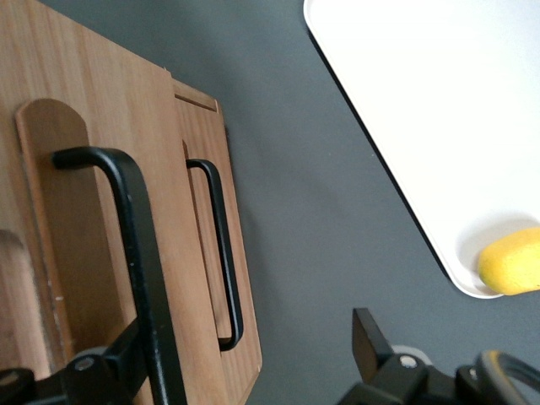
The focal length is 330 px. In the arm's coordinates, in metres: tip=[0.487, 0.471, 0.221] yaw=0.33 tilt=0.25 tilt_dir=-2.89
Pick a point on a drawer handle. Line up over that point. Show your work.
Drawer handle: at (139, 254)
Where the gripper would land: (317, 225)
Gap right in the picture: about -0.029 m
Gap up in the picture: about 0.039 m (measured in the arm's xy plane; from this camera angle, the point appears below the landing spot)
Picture right, in the arm's axes = (cos(yaw), sin(yaw)) = (cos(0.33), sin(0.33)) = (0.946, 0.324)
Picture up, in the arm's axes = (-sin(yaw), cos(yaw)) = (-0.324, 0.946)
Move = gap right * picture right + gap up * picture up = -0.029 * (0.946, 0.324) + 0.039 * (-0.324, 0.946) = (-0.040, 0.027) m
Goal = tip + move = (0.487, 0.471) + (-0.040, 0.027) = (0.447, 0.498) m
Distance to move = sqrt((-0.040)^2 + 0.027^2) = 0.048 m
Lined up to begin with (within 0.02 m)? 0.048 >= 0.02, so no
